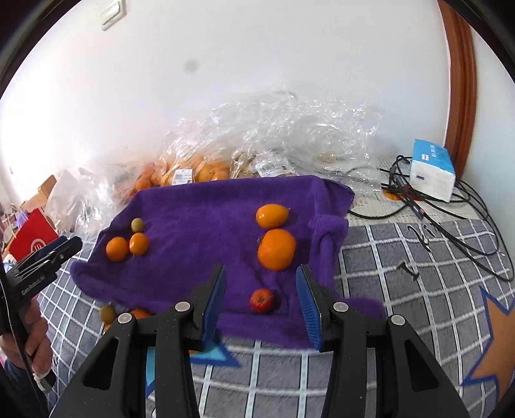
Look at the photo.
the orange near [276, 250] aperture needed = 35 millimeters
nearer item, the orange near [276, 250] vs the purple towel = the orange
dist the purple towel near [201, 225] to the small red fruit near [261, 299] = 157 millimeters
